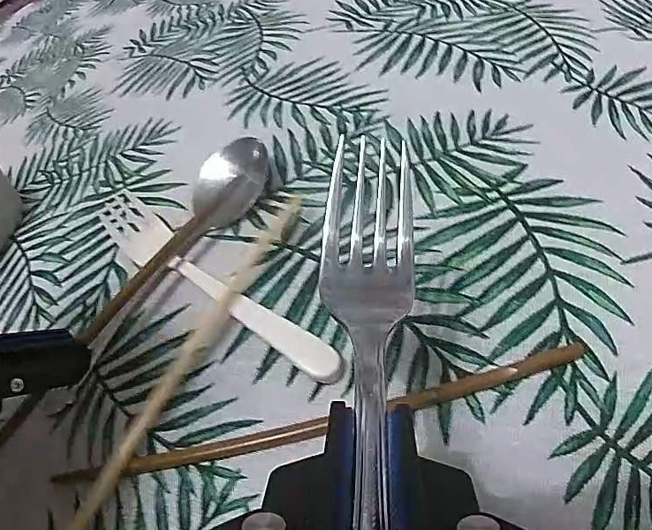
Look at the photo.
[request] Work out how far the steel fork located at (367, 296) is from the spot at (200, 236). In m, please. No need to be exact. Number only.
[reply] 0.13
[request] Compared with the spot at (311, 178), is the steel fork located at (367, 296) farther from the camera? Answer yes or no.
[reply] No
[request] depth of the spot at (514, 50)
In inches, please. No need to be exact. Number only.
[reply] 12
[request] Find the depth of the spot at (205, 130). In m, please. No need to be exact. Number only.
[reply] 0.32
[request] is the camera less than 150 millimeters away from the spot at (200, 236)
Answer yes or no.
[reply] No
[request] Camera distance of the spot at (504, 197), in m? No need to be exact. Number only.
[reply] 0.23
